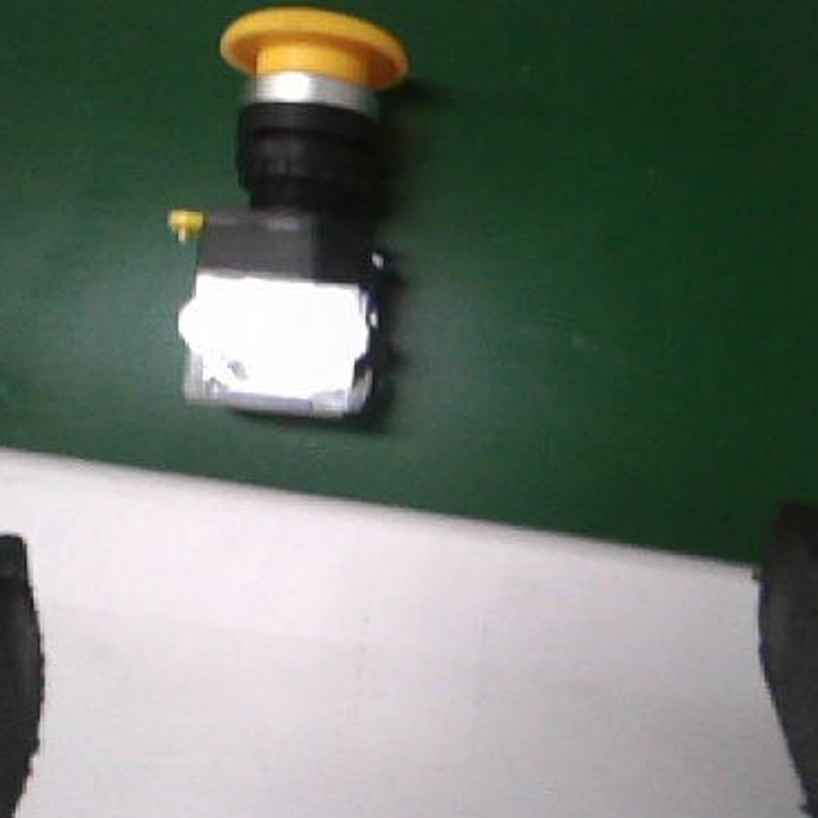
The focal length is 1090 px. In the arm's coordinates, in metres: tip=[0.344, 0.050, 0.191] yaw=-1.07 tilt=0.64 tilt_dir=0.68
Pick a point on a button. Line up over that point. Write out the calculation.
Button: at (290, 221)
Where the gripper would land: (498, 604)
Gap right in the picture ≈ -0.031 m
Gap up in the picture ≈ 0.072 m
Picture right, in the arm's axes = (cos(yaw), sin(yaw)) = (cos(-1.07), sin(-1.07)) = (0.480, -0.877)
Picture up, in the arm's axes = (-sin(yaw), cos(yaw)) = (0.877, 0.480)
Move = gap right * picture right + gap up * picture up = -0.031 * (0.480, -0.877) + 0.072 * (0.877, 0.480) = (0.048, 0.062) m
New position = tip + move = (0.344, 0.050) + (0.048, 0.062) = (0.392, 0.112) m
Length of the move = sqrt(0.048^2 + 0.062^2) = 0.078 m
Already lined up (within 0.02 m)? 0.078 >= 0.02, so no
